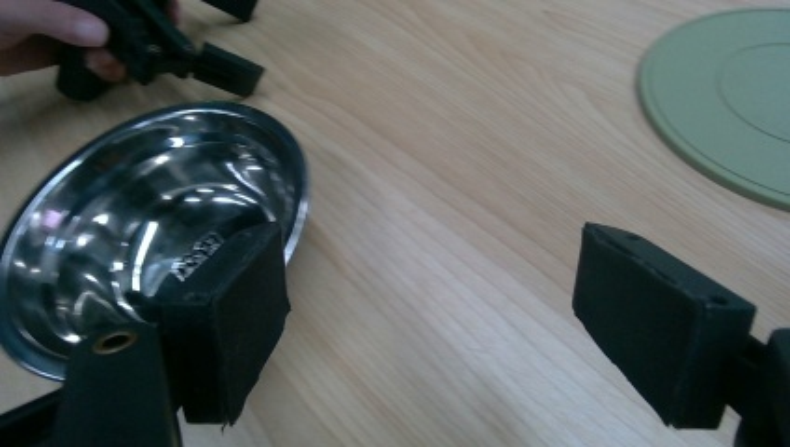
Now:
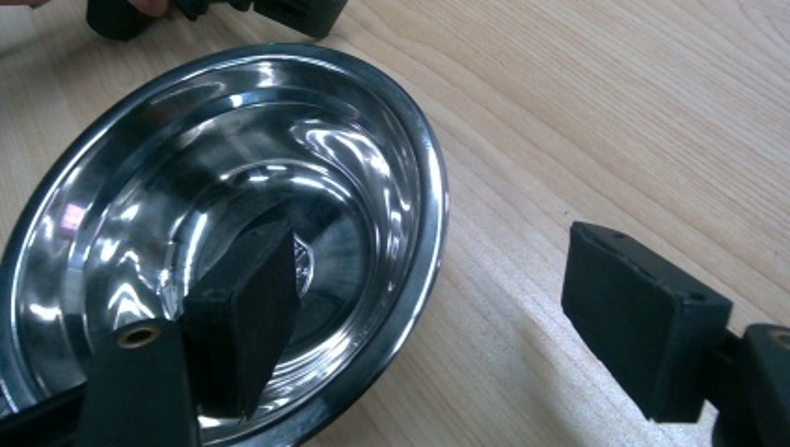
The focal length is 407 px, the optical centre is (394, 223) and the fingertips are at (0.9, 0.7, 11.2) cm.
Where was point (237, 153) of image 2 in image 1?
[176, 179]
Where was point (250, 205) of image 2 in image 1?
[187, 219]
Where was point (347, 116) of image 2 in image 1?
[260, 153]
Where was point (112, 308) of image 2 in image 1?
[76, 288]
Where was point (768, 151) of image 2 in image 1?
[546, 164]
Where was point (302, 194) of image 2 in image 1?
[227, 209]
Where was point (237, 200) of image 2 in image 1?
[179, 214]
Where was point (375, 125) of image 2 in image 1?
[279, 160]
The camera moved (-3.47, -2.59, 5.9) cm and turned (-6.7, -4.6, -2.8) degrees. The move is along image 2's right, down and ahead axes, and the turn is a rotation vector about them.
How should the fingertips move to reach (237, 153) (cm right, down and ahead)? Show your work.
Same point in image 1: (176, 179)
Lens distortion: small
With the camera's turn undone = (176, 179) rotated by (6.7, 4.6, 2.8) degrees = (216, 123)
Disparity in y = 123 - 153 = -30 px
Pixels from centre = 123 - 223 = -100 px
Depth = (focal length * move down - pixels from centre * move ahead) / disparity = (407 * (-2.59) - (-100) * 5.9) / (-30) = (-1054.13 - (-590)) / (-30) = -464.13 / (-30) = 15.5 cm
Right of the camera = (x - centre x) * depth / focal length = (237 - 394) * 15.5 / 407 = -6.0 cm
Down from the camera = (y - centre y) * depth / focal length = (153 - 223) * 15.5 / 407 = -2.7 cm
From the fingertips = (right, down, depth) - fingertips = (-6.0, -2.7, 15.5) - (0.9, 0.7, 11.2) = (-6.9, -3.4, 4.3) cm
Between the fingers? no
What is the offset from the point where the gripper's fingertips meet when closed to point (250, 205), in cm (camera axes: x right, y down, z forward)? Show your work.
Same point in image 1: (187, 219)
Lens distortion: small
With the camera's turn undone = (187, 219) rotated by (6.7, 4.6, 2.8) degrees = (226, 163)
Disparity in y = 163 - 205 = -42 px
Pixels from centre = 163 - 223 = -60 px
Depth = (focal length * move down - pixels from centre * move ahead) / disparity = (407 * (-2.59) - (-60) * 5.9) / (-42) = (-1054.13 - (-354)) / (-42) = -700.13 / (-42) = 16.7 cm
Right of the camera = (x - centre x) * depth / focal length = (250 - 394) * 16.7 / 407 = -5.9 cm
Down from the camera = (y - centre y) * depth / focal length = (205 - 223) * 16.7 / 407 = -0.7 cm
From the fingertips = (right, down, depth) - fingertips = (-5.9, -0.7, 16.7) - (0.9, 0.7, 11.2) = (-6.8, -1.4, 5.5) cm
Between the fingers? no
